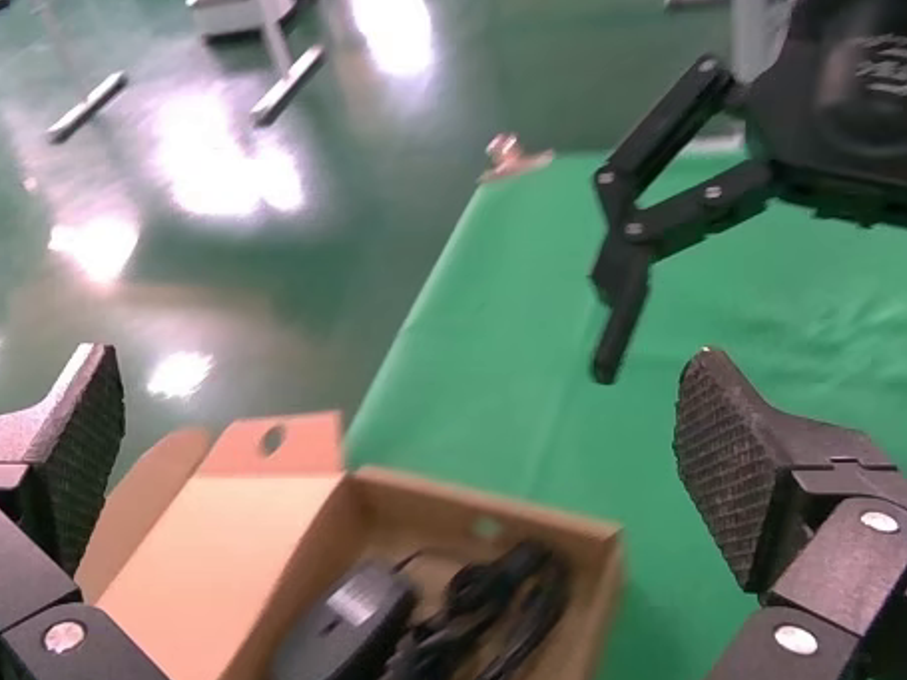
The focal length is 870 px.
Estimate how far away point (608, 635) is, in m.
0.487
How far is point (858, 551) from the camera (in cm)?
10.1
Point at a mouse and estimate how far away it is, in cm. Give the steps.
Pixel: (337, 633)
Edges: (306, 615), (382, 672)
Apparent size = √((382 - 306)² + (672 - 615)²) = 95 px
Actual size ≈ 5.5 cm
Depth = focal length · actual size / apparent size = 870 · 5.5 / 95 = 50.4 cm
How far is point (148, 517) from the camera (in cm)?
65.4
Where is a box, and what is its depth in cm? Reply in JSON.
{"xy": [495, 515], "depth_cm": 51.4}
